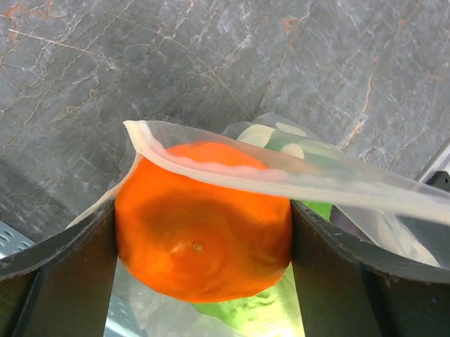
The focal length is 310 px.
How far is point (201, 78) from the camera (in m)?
0.293
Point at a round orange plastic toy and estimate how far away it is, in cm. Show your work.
Pixel: (204, 233)
Edge pixels: (115, 216), (287, 264)
Apparent size = √((287 - 115)² + (264 - 216)²) = 179 px
Actual size ≈ 7.5 cm
Distance from the camera = focal length × actual size / apparent size = 310 × 7.5 / 179 = 13.0 cm
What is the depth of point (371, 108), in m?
0.375
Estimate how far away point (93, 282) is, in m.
0.105
